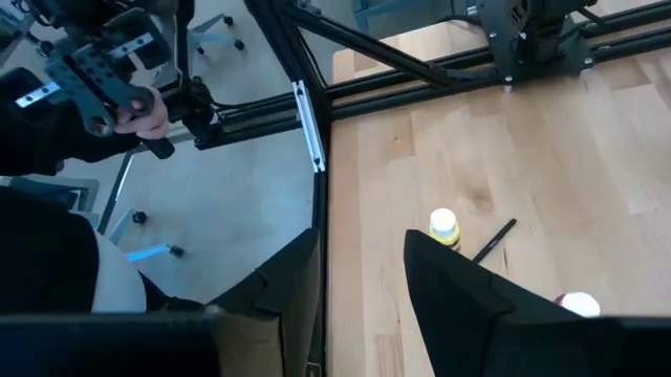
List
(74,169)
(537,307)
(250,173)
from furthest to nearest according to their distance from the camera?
(74,169)
(250,173)
(537,307)

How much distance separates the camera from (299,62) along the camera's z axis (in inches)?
20.58

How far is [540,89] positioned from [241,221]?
1409 mm

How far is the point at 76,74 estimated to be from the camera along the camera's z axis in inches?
11.18

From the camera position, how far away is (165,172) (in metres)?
2.027

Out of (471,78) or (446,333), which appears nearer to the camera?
(446,333)

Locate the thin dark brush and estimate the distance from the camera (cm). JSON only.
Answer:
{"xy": [493, 240], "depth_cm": 43.3}

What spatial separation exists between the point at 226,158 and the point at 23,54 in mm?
2666

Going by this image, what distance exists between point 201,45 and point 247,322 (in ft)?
9.590

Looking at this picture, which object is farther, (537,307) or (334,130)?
(334,130)

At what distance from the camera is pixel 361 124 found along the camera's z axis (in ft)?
1.991

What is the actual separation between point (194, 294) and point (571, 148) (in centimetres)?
154.1

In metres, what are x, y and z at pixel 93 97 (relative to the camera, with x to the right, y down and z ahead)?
(-0.211, -0.078, 0.297)

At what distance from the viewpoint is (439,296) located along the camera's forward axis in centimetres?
7.9

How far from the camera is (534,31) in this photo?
1.573 feet

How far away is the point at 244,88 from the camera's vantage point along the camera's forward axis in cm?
217.9

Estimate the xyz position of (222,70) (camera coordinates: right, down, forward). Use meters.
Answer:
(-0.767, -0.802, 2.350)

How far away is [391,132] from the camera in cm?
57.5
